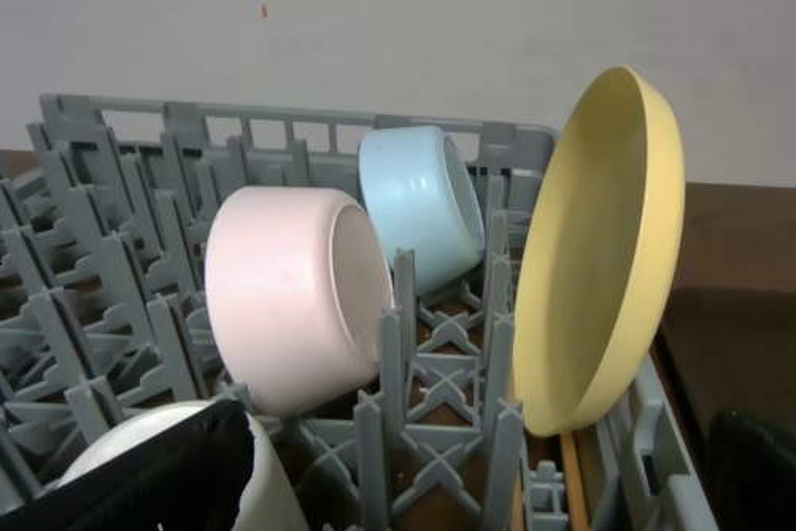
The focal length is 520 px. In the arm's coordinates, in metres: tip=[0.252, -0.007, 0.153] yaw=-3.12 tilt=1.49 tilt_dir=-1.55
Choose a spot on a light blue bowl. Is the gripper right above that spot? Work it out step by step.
Light blue bowl: pixel (415, 178)
Where the gripper would land: below the image
Error right in the image ≈ -0.033 m
Error up in the image ≈ 0.224 m
Image right, in the arm's axes = (cos(yaw), sin(yaw)) = (cos(-3.12), sin(-3.12)) = (-1.000, -0.022)
Image up, in the arm's axes = (-sin(yaw), cos(yaw)) = (0.022, -1.000)
Move = error right × image right + error up × image up = -0.033 × (-1.000, -0.022) + 0.224 × (0.022, -1.000) = (0.038, -0.223) m
Goal = tip + move = (0.252, -0.007) + (0.038, -0.223) = (0.290, -0.230) m
Length of the move = √(0.038² + (-0.223)²) = 0.226 m
Lined up (within 0.02 m)? 0.226 ≥ 0.02, so no
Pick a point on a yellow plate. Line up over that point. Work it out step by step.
Yellow plate: pixel (606, 224)
Where the gripper would land: below the image
Error right in the image ≈ 0.074 m
Error up in the image ≈ 0.183 m
Image right, in the arm's axes = (cos(yaw), sin(yaw)) = (cos(-3.12), sin(-3.12)) = (-1.000, -0.022)
Image up, in the arm's axes = (-sin(yaw), cos(yaw)) = (0.022, -1.000)
Move = error right × image right + error up × image up = 0.074 × (-1.000, -0.022) + 0.183 × (0.022, -1.000) = (-0.070, -0.185) m
Goal = tip + move = (0.252, -0.007) + (-0.070, -0.185) = (0.182, -0.192) m
Length of the move = √((-0.070)² + (-0.185)²) = 0.198 m
Lined up already (within 0.02 m)? 0.198 ≥ 0.02, so no
